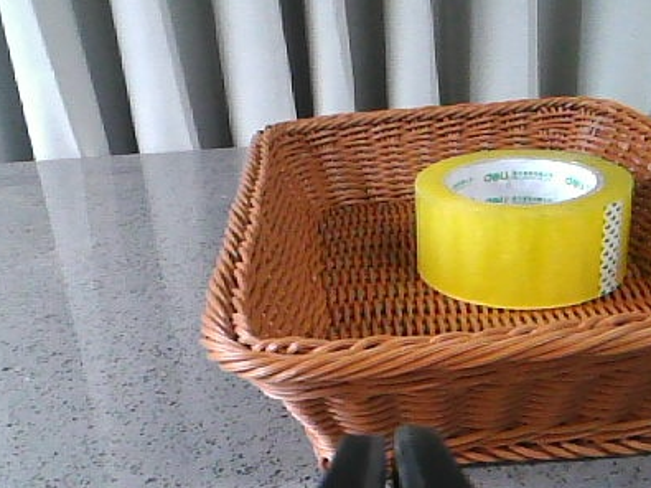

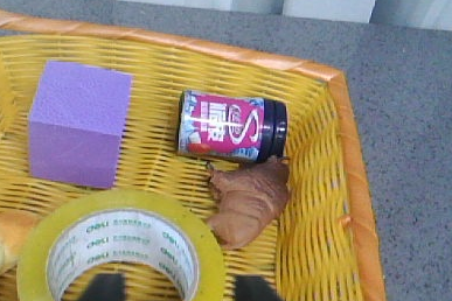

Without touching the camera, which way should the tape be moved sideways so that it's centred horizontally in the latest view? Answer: Right
